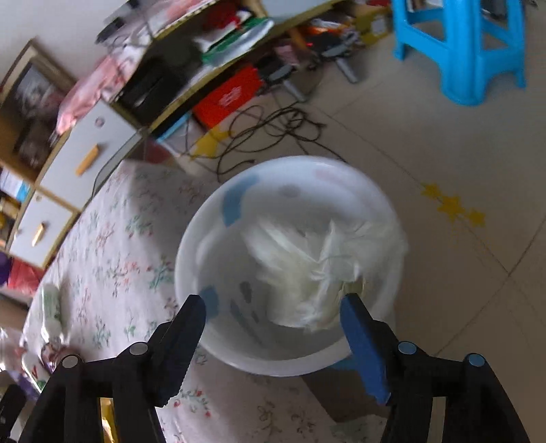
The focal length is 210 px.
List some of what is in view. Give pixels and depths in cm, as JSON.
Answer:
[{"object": "white bin", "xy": [184, 259], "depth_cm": 19.4}]

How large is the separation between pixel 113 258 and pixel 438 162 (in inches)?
24.14

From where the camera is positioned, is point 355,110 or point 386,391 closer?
point 386,391

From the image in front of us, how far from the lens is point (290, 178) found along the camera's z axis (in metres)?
0.22

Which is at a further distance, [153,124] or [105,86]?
[153,124]

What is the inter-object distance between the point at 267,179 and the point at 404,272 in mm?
302

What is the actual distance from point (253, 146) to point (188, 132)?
262 millimetres

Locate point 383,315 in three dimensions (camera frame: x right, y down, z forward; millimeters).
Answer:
(75, 54, 132)

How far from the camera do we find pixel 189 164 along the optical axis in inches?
28.15

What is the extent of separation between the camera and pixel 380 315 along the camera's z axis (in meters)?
0.13

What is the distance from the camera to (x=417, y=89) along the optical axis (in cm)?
46.0

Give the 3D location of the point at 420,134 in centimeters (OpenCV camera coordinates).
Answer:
(35.7, -23.5, 41.9)

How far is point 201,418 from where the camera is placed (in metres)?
0.13

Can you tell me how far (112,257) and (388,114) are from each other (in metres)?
0.65

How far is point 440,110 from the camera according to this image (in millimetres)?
411

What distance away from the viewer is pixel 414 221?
1.229ft

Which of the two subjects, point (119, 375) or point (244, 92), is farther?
point (244, 92)

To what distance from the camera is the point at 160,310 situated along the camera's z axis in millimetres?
187
